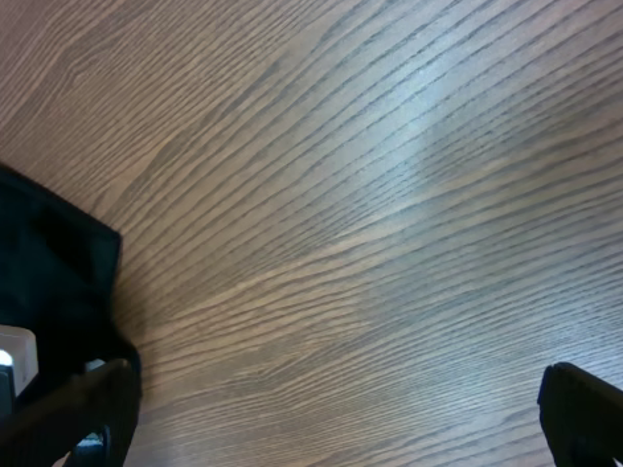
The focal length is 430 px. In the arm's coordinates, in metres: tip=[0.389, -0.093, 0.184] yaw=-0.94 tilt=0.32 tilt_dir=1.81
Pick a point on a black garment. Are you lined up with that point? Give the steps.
Black garment: at (23, 257)
Where the gripper would land: (430, 194)
Offset right in the image: about -0.363 m
Offset up in the image: about -0.085 m
Image right, in the arm's axes = (cos(yaw), sin(yaw)) = (cos(-0.94), sin(-0.94)) = (0.590, -0.808)
Image up, in the arm's axes = (-sin(yaw), cos(yaw)) = (0.808, 0.590)
Move = offset right * image right + offset up * image up = -0.363 * (0.590, -0.808) + (-0.085) * (0.808, 0.590) = (-0.283, 0.243) m
New position = tip + move = (0.389, -0.093) + (-0.283, 0.243) = (0.106, 0.150) m
Distance to move = sqrt((-0.283)^2 + 0.243^2) = 0.373 m
Lined up (within 0.02 m)? 0.373 >= 0.02, so no
